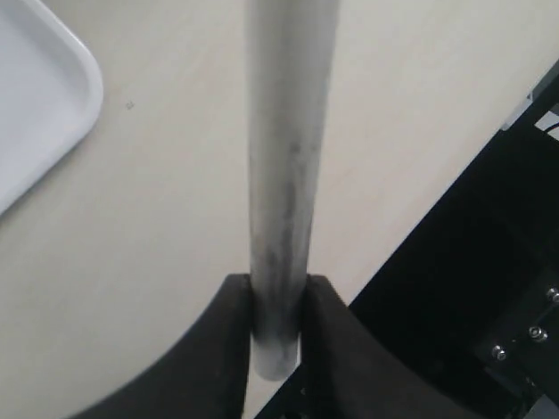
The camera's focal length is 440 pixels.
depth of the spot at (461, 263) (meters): 0.303
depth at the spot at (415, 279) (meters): 0.299
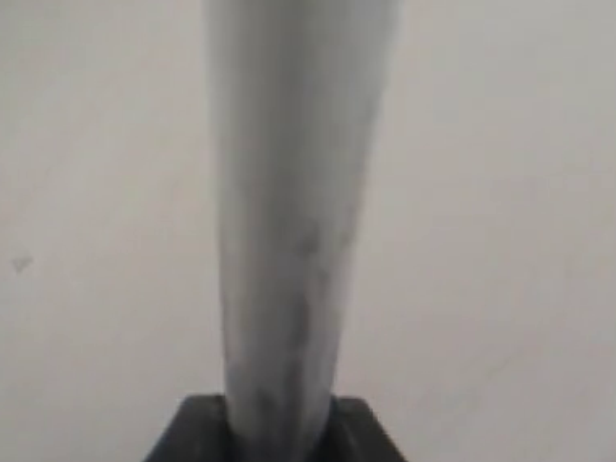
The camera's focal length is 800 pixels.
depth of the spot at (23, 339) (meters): 0.189
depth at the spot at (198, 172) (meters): 0.177
